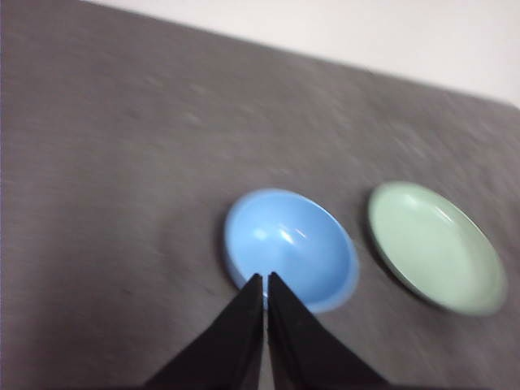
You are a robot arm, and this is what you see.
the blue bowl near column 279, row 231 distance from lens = 411 mm
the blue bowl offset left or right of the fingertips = 13 mm right
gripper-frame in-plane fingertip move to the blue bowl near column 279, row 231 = 13 mm right; 111 mm down
